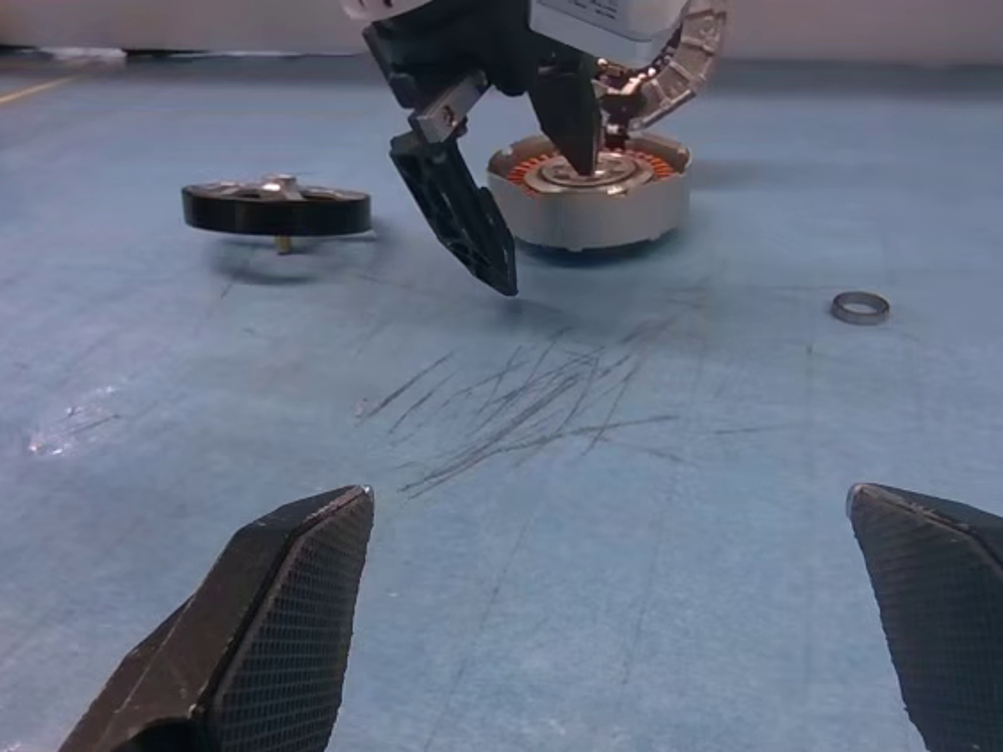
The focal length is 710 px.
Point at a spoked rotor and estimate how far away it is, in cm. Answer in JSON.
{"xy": [278, 207], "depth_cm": 31.6}
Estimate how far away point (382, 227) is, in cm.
38.2
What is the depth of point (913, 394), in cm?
24.0
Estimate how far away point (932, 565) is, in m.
0.08
